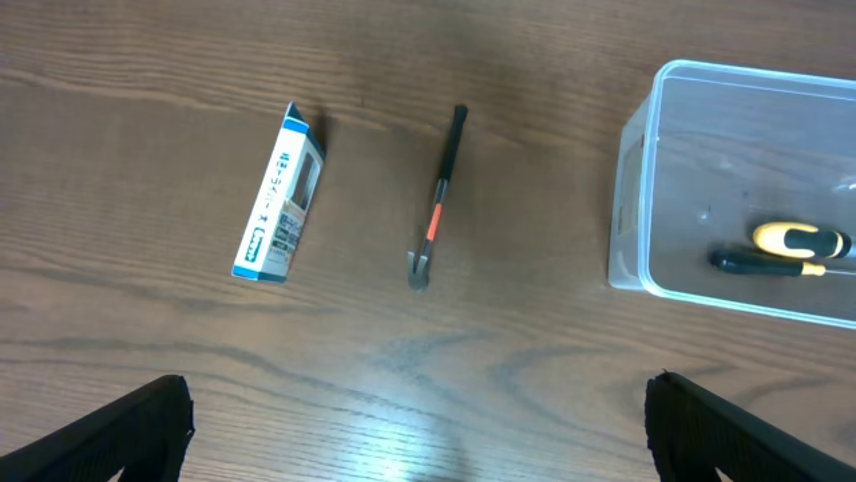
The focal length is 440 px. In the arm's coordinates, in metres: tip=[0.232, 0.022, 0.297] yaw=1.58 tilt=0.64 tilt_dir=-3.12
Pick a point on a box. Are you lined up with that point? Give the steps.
Box: at (284, 200)
Spot straight below the gripper: (433, 340)
Gap right in the image ~ -0.120 m
Gap up in the image ~ 0.111 m
Image right, in the arm's axes = (cos(yaw), sin(yaw)) = (cos(1.58), sin(1.58)) = (-0.009, 1.000)
Image up, in the arm's axes = (-sin(yaw), cos(yaw)) = (-1.000, -0.009)
Move = gap right * image right + gap up * image up = -0.120 * (-0.009, 1.000) + 0.111 * (-1.000, -0.009) = (-0.110, -0.121) m
New position = tip + move = (0.232, 0.022) + (-0.110, -0.121) = (0.122, -0.099) m
Distance to move = sqrt((-0.110)**2 + (-0.121)**2) = 0.164 m
Lined up (within 0.02 m)? 0.164 >= 0.02, so no
